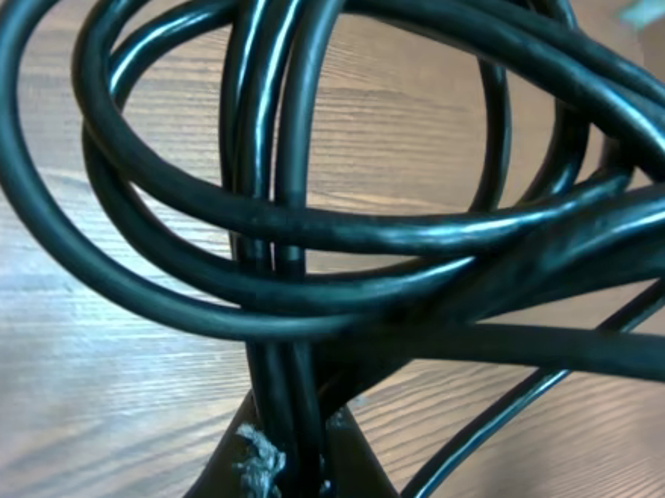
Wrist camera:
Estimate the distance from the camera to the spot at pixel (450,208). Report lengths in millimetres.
Roughly 513 millimeters.
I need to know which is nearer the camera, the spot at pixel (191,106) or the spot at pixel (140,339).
The spot at pixel (140,339).
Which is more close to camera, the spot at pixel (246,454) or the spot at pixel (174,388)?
The spot at pixel (246,454).
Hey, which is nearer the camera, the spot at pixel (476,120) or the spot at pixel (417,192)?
The spot at pixel (417,192).
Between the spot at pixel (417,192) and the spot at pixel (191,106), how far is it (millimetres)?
Roughly 231 millimeters.
